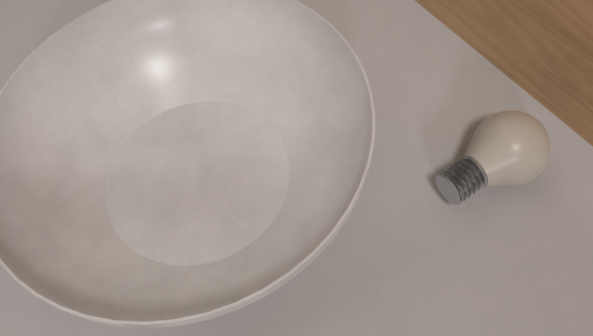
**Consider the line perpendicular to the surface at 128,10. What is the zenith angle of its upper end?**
72°

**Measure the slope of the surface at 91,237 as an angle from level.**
32°

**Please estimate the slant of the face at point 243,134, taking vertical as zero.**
90°

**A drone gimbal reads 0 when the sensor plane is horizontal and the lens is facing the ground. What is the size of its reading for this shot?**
31°

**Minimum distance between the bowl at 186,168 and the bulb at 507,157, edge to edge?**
1.4 inches

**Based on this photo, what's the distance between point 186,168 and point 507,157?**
6.2 inches

